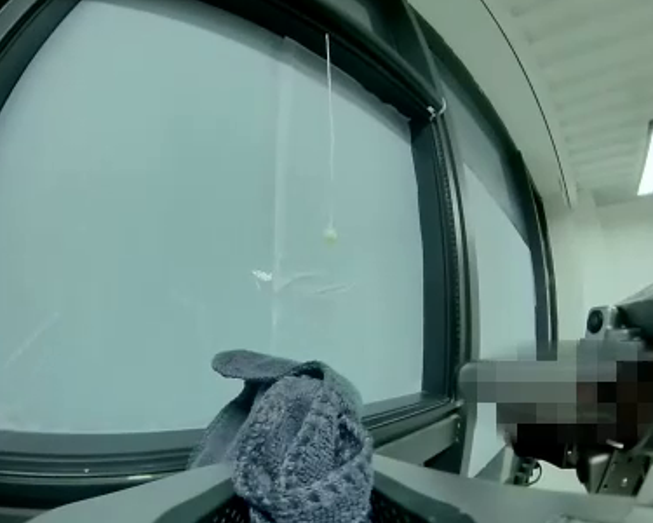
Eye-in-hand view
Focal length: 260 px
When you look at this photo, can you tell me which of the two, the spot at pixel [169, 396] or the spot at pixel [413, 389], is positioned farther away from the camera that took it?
spot at pixel [413, 389]
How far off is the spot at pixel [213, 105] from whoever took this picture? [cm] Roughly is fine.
31
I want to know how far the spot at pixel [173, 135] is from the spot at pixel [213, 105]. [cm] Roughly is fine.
8
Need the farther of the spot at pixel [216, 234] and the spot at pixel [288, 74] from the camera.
spot at pixel [288, 74]
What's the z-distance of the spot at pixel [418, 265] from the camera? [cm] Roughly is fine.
59
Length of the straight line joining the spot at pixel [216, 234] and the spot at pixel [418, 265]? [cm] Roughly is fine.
45
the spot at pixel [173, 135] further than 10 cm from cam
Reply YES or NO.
YES
